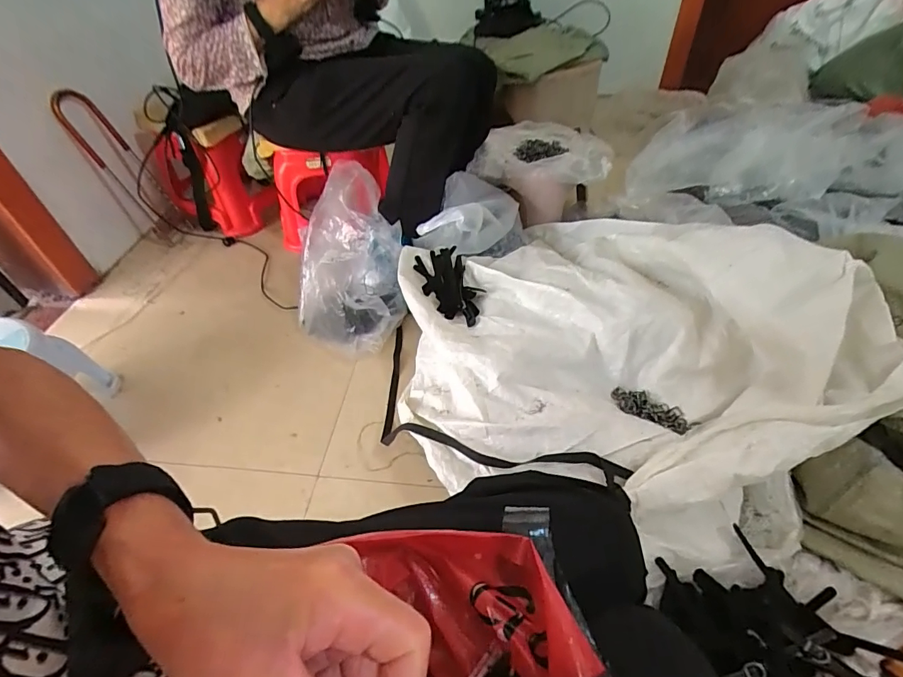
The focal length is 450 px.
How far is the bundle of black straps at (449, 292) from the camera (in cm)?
81.7
